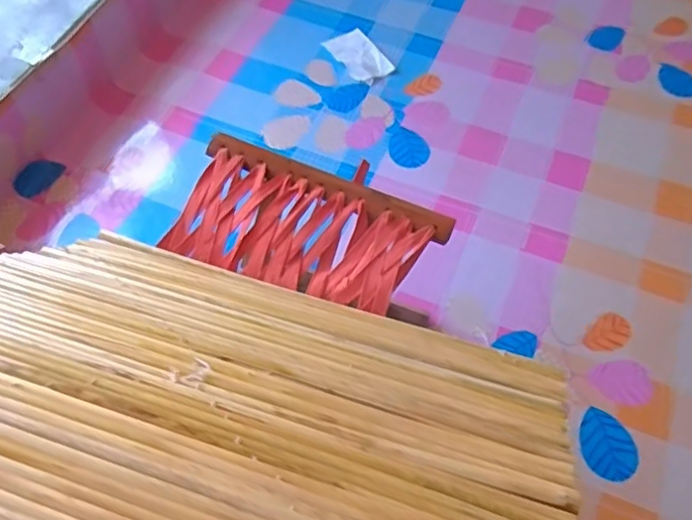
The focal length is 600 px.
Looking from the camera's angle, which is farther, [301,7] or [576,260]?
[301,7]

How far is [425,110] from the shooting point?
1034 mm

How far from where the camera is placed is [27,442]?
27.8cm

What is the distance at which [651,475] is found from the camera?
728 millimetres

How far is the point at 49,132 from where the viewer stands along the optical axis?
0.938 m

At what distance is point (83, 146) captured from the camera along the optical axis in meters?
0.989

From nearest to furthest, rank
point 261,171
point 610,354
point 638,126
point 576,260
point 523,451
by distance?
point 523,451 → point 261,171 → point 610,354 → point 576,260 → point 638,126

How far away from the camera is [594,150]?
98.4cm

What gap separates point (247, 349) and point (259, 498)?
0.537 feet

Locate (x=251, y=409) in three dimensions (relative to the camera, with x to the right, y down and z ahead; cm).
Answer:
(-5.5, 8.7, 35.0)

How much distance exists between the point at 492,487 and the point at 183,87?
92.5 cm

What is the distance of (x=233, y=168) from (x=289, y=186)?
0.224ft

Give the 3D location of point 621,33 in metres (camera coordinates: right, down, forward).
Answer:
(0.511, -0.421, 1.114)

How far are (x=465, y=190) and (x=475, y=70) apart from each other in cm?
28.2

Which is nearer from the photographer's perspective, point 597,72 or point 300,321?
point 300,321

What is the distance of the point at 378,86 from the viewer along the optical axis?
3.470 feet

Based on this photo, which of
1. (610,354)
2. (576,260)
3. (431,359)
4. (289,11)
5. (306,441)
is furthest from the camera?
(289,11)

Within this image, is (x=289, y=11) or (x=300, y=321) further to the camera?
(x=289, y=11)

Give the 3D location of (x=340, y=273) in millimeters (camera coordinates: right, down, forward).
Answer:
(-6, 14, 614)

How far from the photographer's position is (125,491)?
26.1 cm

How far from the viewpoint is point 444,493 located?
31.5 cm

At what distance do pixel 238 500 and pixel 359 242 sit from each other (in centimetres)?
37.8

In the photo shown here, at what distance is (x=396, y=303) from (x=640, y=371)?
0.329m
